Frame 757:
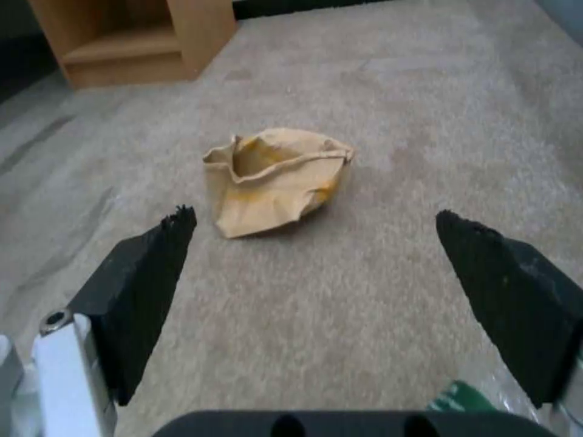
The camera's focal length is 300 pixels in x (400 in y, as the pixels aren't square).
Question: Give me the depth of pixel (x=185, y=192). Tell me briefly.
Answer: Around 45.9cm.

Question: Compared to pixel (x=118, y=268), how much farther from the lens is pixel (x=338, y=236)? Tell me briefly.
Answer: 26.7cm farther.

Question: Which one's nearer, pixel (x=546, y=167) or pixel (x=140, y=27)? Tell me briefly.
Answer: The nearer one is pixel (x=546, y=167).

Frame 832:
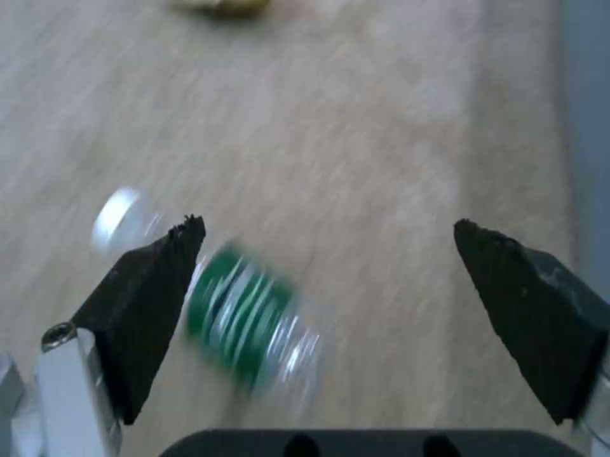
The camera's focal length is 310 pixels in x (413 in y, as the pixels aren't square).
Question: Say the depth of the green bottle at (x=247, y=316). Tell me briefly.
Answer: Depth: 21.9cm.

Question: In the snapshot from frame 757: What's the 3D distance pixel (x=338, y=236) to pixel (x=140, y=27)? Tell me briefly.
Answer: I'd say 86.5cm.

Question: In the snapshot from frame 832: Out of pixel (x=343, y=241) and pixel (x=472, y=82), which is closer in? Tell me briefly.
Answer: Pixel (x=343, y=241) is closer.

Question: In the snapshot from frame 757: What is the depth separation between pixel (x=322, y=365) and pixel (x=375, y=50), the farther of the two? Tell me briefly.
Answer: Just about 41.1cm.

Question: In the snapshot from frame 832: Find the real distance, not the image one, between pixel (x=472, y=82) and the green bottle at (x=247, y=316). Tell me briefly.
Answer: That's roughly 38.5cm.

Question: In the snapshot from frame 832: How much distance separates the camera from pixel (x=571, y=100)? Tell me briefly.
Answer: Around 39.3cm.

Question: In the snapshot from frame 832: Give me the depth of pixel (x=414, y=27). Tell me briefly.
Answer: Looks like 45.4cm.

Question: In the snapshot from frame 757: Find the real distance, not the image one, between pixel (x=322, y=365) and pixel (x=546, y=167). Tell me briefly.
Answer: About 33.6cm apart.

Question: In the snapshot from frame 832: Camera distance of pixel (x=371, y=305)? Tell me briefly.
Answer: 25.7cm, roughly.

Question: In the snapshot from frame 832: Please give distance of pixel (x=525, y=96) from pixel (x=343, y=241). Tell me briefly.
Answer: 32.8cm or so.

